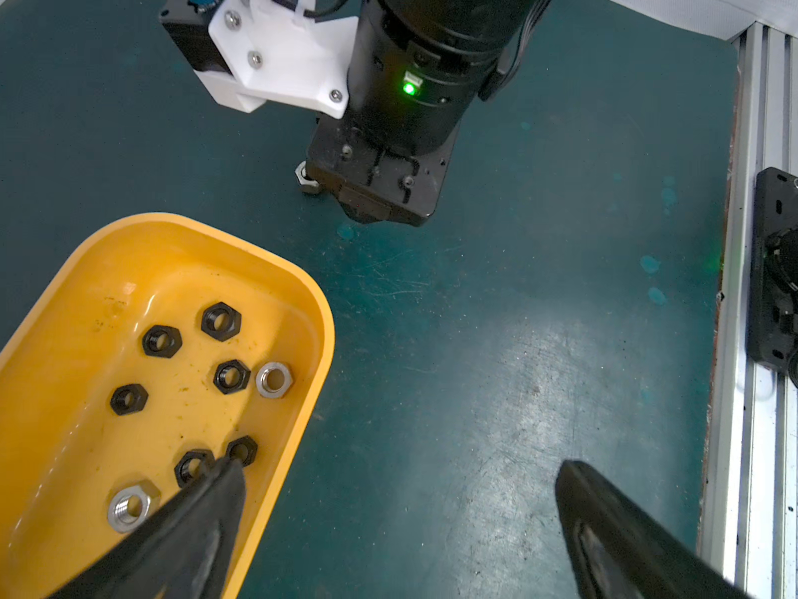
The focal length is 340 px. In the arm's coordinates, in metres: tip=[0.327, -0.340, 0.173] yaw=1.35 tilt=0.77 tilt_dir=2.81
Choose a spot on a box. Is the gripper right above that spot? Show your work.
Box: at (325, 332)
Spot straight below the gripper: (377, 429)
Offset right in the picture ≈ -0.034 m
Offset up in the picture ≈ 0.056 m
Picture right, in the arm's axes = (cos(yaw), sin(yaw)) = (cos(1.35), sin(1.35)) = (0.219, 0.976)
Picture up, in the arm's axes = (-sin(yaw), cos(yaw)) = (-0.976, 0.219)
Move = offset right × picture right + offset up × picture up = -0.034 × (0.219, 0.976) + 0.056 × (-0.976, 0.219) = (-0.062, -0.021) m
Goal = tip + move = (0.327, -0.340) + (-0.062, -0.021) = (0.265, -0.361) m
Length of the move = √((-0.062)² + (-0.021)²) = 0.065 m
Lined up (within 0.02 m)? 0.065 ≥ 0.02, so no
